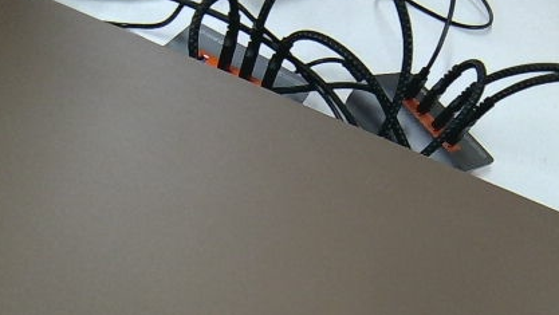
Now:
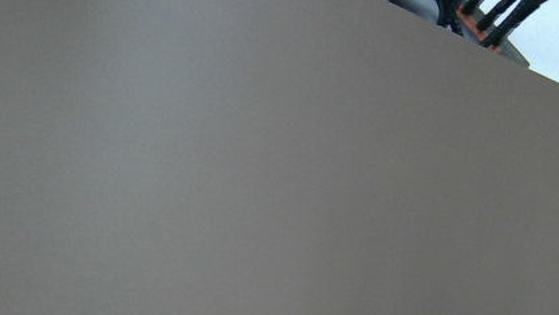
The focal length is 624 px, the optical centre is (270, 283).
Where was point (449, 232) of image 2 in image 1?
out of view
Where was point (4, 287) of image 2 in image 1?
out of view
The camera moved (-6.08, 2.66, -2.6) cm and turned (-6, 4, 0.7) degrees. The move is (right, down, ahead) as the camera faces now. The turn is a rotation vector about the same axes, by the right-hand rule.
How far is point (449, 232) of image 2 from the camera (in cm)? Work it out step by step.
Same point in image 1: out of view, so can't triangulate
Depth ≈ 27.2 cm
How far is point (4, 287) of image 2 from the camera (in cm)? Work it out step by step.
Same point in image 1: out of view, so can't triangulate
Depth ≈ 20.6 cm
